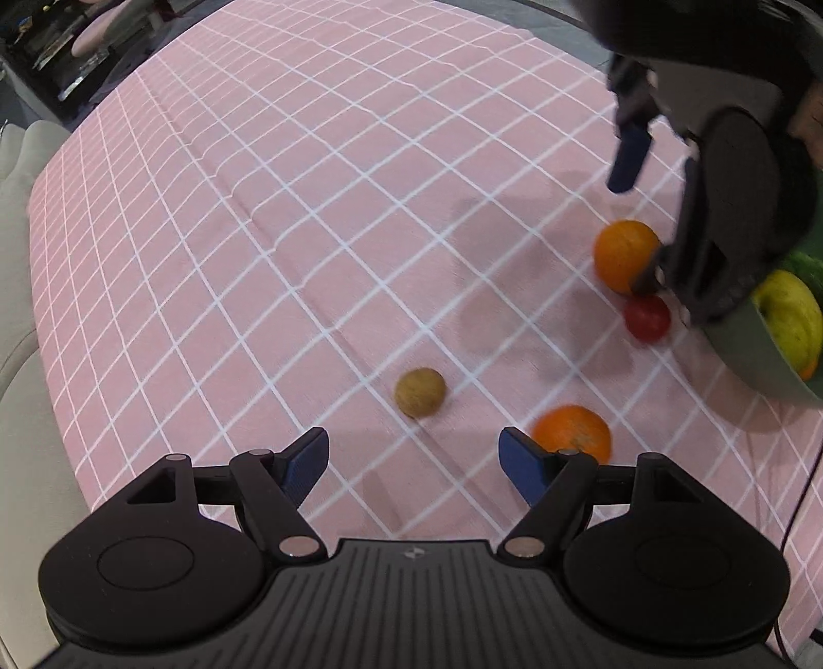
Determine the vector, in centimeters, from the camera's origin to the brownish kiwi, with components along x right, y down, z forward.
[0.3, 2.4, 19.0]
